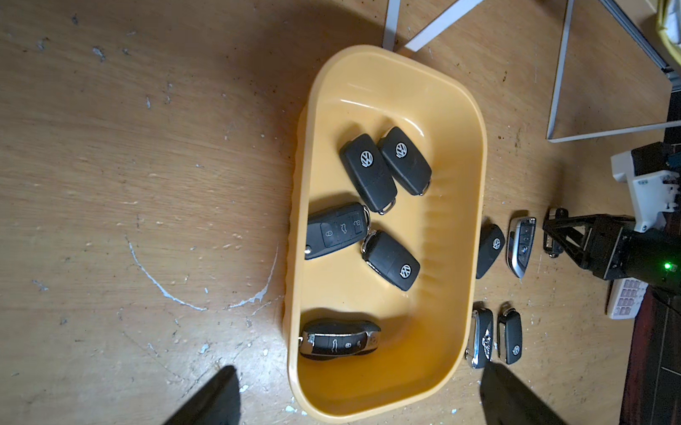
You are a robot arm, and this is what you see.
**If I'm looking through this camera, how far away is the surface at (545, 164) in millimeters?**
401 millimetres

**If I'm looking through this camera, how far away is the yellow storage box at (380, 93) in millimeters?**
245 millimetres

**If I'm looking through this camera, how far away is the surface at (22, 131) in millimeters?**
175 millimetres

